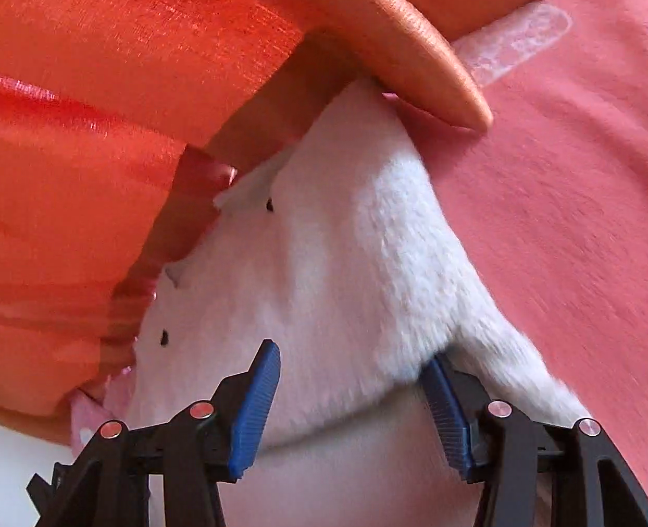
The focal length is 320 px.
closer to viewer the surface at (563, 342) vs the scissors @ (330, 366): not in the image
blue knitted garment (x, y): blue knitted garment not visible
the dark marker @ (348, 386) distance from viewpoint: no dark marker visible
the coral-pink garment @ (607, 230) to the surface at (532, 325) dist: 0.043m
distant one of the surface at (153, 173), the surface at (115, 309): the surface at (115, 309)
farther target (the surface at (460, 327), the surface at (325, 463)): the surface at (325, 463)
